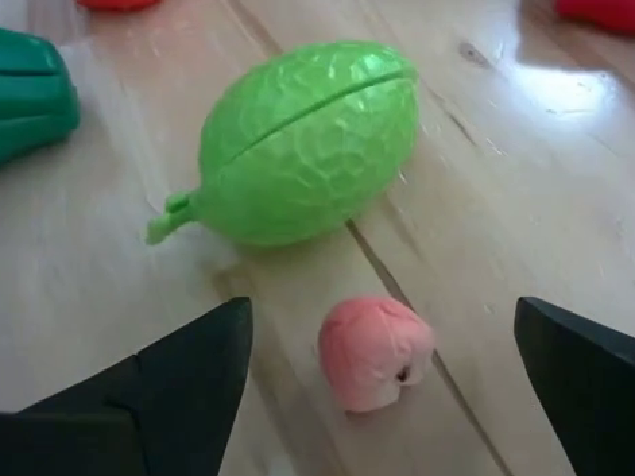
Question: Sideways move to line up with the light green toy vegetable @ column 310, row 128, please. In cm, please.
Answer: Probably 2.1 centimetres to the left.

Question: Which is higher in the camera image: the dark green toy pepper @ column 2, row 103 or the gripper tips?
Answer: In the camera image, the dark green toy pepper @ column 2, row 103 appears higher than the gripper tips.

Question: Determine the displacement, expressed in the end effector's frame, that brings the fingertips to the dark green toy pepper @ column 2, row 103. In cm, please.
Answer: It's 11.4 centimetres to the left, 4.9 centimetres up and 3.8 centimetres forward in the gripper's frame.

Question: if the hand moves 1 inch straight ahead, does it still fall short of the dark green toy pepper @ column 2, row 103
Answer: yes

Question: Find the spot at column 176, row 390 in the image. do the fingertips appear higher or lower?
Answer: The fingertips are higher in the image.

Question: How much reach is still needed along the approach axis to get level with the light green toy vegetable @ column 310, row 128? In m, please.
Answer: About 0.009 metres.

